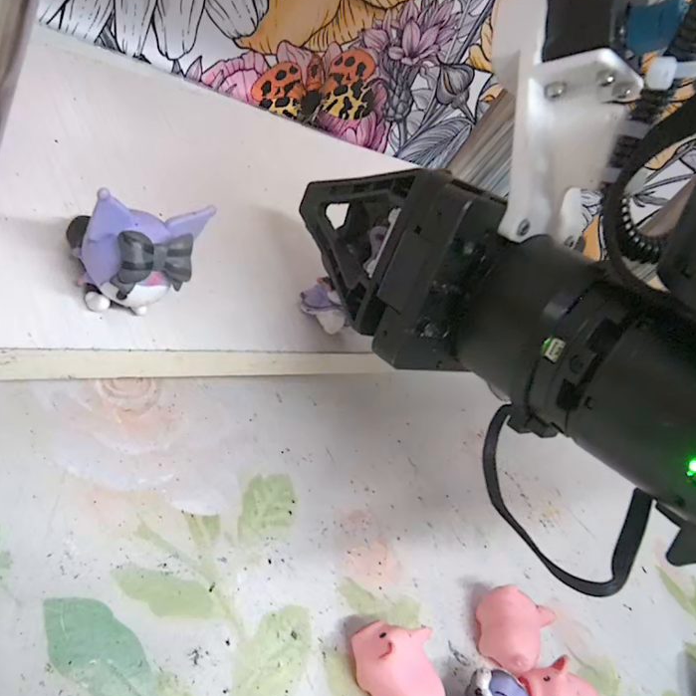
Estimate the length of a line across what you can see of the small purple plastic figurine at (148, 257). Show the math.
Physical size: about 4.5 cm
Opposite edges: (69, 244), (191, 265)
Size in pixels = sqrt((191 - 69)^2 + (265 - 244)^2) = 124 px
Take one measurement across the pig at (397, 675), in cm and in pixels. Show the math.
Physical size: about 3.4 cm
Opposite edges: (360, 684), (434, 668)
Size in pixels = sqrt((434 - 360)^2 + (684 - 668)^2) = 76 px
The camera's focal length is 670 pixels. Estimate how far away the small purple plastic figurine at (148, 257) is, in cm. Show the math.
Depth = focal length * physical size / size in pixels = 670 * 4.5 / 124 = 24.3 cm
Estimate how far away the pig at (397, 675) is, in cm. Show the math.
Depth = focal length * physical size / size in pixels = 670 * 3.4 / 76 = 30.0 cm
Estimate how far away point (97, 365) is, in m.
0.253
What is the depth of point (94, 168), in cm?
31.4
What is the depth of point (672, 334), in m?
0.213
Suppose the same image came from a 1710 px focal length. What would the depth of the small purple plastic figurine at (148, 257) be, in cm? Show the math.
Depth = focal length * physical size / size in pixels = 1710 * 4.5 / 124 = 62.1 cm
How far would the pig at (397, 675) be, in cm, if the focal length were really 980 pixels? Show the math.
Depth = focal length * physical size / size in pixels = 980 * 3.4 / 76 = 43.8 cm
